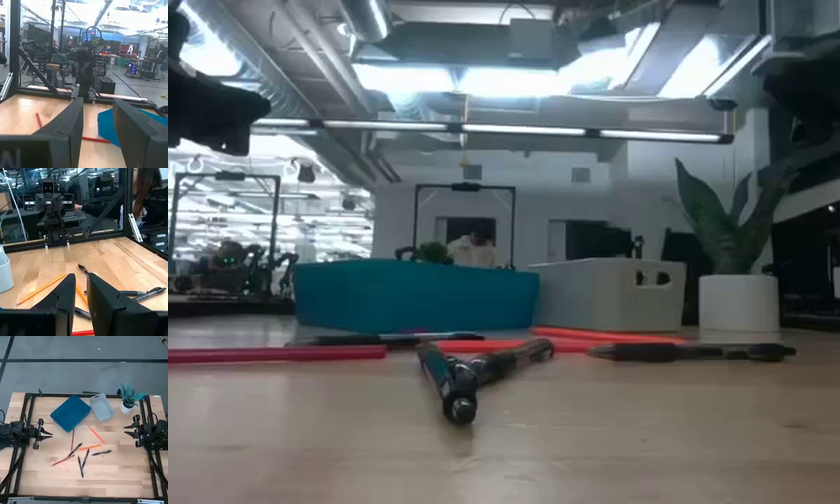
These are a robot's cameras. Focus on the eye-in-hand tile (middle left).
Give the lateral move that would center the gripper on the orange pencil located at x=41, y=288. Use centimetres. left 8.5 centimetres
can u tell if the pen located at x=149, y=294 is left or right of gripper right
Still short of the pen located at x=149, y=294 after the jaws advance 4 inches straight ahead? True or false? true
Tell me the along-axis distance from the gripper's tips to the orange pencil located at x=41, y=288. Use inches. around 10.6 inches
